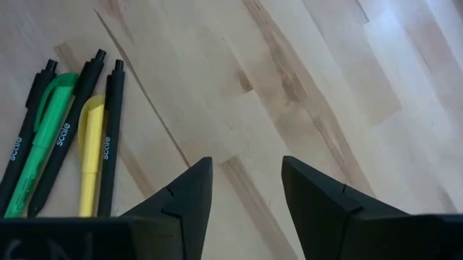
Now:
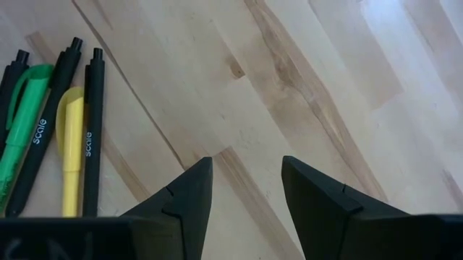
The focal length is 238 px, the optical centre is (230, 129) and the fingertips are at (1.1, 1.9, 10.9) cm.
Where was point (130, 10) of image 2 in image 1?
[151, 26]
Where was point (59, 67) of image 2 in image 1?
[84, 76]
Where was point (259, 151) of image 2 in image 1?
[263, 161]
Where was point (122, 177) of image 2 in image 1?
[135, 179]
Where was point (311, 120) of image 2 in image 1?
[314, 134]
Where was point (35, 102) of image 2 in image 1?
[61, 108]
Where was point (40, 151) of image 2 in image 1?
[63, 152]
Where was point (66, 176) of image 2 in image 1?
[85, 177]
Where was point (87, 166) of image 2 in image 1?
[104, 168]
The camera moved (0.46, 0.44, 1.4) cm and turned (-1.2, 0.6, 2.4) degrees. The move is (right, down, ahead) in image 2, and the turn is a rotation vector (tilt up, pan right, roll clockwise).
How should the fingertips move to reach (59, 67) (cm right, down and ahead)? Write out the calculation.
In image 1: (84, 76)
Lens distortion: small
Without the rotation = (84, 76) rotated by (1.2, -0.6, -2.4) degrees = (78, 77)
Parallax in x = 78 - 59 = 19 px
Pixels from centre = 78 - 230 = -152 px
Depth = (focal length × move right - pixels from centre × move ahead) / parallax = (238 × 0.46 - (-152) × 1.4) / 19 = (109.48 - (-212.8)) / 19 = 322.28 / 19 = 17.0 cm
Right of the camera ≈ -12.4 cm
Down from the camera ≈ -4.5 cm
Offset = (right, down, depth) - fingertips = (-12.4, -4.5, 17.0) - (1.1, 1.9, 10.9) = (-13.5, -6.4, 6.1) cm
Between the fingers? no
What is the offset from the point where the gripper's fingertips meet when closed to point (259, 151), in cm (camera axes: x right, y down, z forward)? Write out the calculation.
In image 1: (263, 161)
Lens distortion: small
Without the rotation = (263, 161) rotated by (1.2, -0.6, -2.4) degrees = (262, 155)
Parallax in y = 155 - 151 = 4 px, too small to triangulate
Depth ≈ 20.6 cm
Right of the camera = (x - centre x) × depth / focal length = (259 - 230) × 20.6 / 238 = 2.5 cm
Down from the camera = (y - centre y) × depth / focal length = (151 - 129) × 20.6 / 238 = 1.9 cm
Offset = (right, down, depth) - fingertips = (2.5, 1.9, 20.6) - (1.1, 1.9, 10.9) = (1.4, 0.0, 9.7) cm
Between the fingers? no
